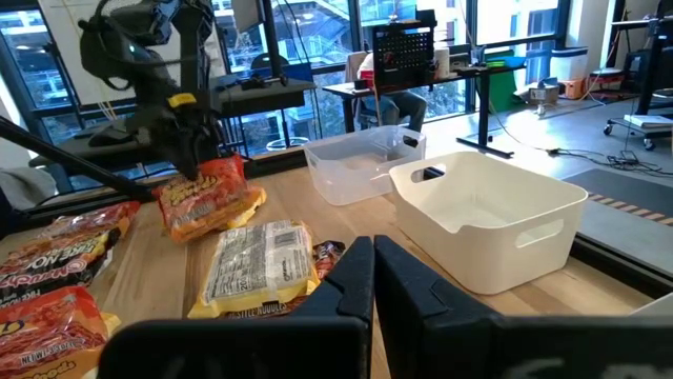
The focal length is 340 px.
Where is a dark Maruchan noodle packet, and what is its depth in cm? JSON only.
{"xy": [61, 262], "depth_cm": 43.0}
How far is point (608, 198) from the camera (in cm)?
214.7
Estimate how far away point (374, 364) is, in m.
0.28
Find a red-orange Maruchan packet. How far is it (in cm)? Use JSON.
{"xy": [200, 203], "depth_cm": 49.3}
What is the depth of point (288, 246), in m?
0.34
